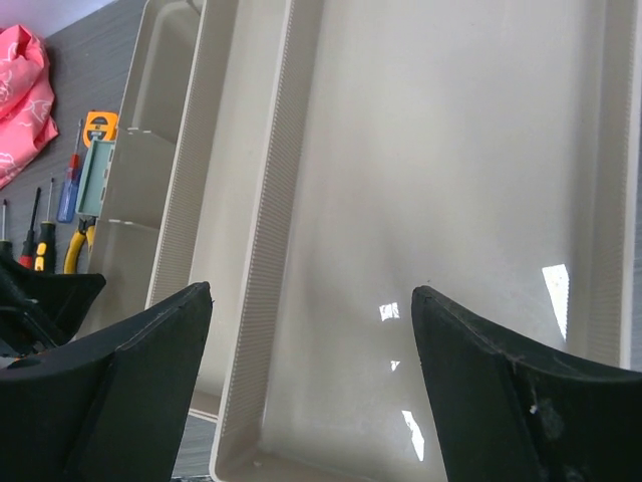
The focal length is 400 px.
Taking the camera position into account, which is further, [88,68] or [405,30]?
[88,68]

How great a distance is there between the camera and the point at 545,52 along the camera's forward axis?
0.698ft

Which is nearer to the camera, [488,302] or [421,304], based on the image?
[421,304]

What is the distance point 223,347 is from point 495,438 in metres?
0.251

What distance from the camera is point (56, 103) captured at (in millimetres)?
635

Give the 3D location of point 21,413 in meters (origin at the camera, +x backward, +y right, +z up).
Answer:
(-0.055, -0.042, -0.024)

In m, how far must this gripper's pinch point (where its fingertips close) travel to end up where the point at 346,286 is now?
0.085

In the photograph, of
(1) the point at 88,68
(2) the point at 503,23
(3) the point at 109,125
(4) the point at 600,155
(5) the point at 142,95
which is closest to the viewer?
(4) the point at 600,155

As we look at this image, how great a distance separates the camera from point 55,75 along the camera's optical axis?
648 mm

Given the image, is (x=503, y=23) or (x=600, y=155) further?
(x=503, y=23)

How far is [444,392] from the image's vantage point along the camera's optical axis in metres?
0.112

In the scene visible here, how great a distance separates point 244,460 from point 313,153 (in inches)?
7.20

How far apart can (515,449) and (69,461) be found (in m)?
0.081

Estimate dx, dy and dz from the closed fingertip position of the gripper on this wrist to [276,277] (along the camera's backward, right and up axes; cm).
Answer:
(-8.7, -2.1, -0.1)

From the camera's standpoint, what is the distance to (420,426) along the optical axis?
20.6cm

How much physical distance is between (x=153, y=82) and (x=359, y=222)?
30.1 centimetres

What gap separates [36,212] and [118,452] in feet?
2.194

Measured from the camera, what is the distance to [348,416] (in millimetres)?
220

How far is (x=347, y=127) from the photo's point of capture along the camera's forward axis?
245 mm

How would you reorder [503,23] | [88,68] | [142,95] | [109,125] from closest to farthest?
[503,23], [142,95], [109,125], [88,68]

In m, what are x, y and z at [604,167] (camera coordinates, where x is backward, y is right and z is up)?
(-0.190, 0.141, 0.038)

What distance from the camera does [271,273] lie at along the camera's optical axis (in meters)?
0.232

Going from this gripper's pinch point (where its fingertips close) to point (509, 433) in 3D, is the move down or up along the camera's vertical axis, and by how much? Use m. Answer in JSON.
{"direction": "down", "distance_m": 0.018}

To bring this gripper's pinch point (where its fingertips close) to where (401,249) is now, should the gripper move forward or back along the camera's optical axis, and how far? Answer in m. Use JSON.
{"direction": "forward", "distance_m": 0.075}

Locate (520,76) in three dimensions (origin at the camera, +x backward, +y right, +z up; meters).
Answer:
(-0.216, 0.113, 0.093)

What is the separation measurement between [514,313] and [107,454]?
0.617 feet

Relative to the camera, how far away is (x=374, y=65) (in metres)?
0.245
